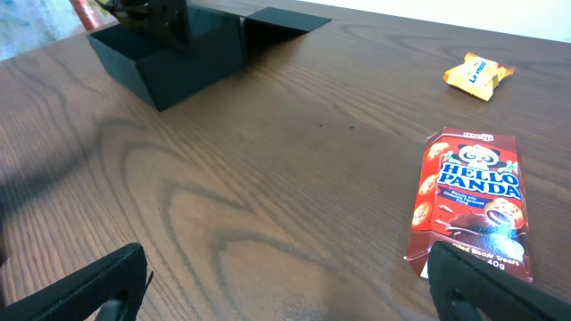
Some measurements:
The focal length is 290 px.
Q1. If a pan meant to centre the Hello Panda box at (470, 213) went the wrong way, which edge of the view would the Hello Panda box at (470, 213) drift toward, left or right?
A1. right

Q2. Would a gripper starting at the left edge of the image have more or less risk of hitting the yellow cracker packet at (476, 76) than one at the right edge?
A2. less

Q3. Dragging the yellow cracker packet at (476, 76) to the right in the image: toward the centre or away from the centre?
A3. away from the centre

